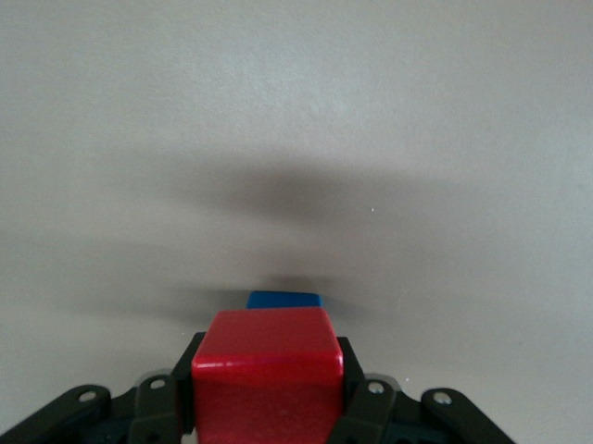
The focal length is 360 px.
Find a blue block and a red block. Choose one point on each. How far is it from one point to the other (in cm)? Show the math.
Blue block: at (260, 300), depth ≈ 23.8 cm
Red block: at (269, 364), depth ≈ 12.3 cm
Gap across the image ≈ 1.5 cm
Depth gap = 23.8 - 12.3 = 11.5 cm
Straight-line distance = sqrt(gap across the image^2 + depth gap^2) = sqrt(1.5^2 + 11.5^2) = 11.6 cm
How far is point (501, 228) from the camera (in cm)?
23.6
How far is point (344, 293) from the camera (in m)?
0.247
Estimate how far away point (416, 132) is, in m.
0.222
